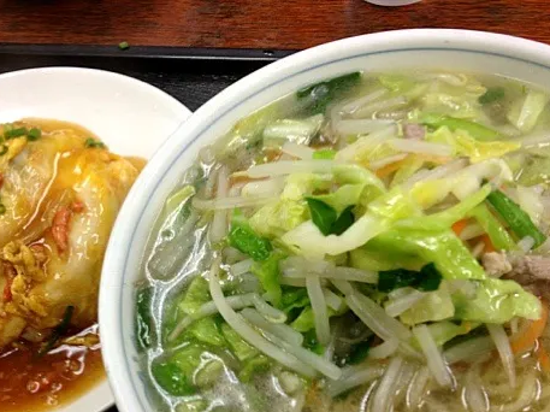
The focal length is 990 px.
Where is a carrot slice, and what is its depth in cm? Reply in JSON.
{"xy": [531, 333], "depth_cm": 36.1}
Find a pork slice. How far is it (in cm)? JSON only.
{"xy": [549, 272], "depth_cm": 35.9}
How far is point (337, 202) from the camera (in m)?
0.352
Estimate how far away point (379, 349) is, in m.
0.357
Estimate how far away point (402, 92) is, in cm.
42.0
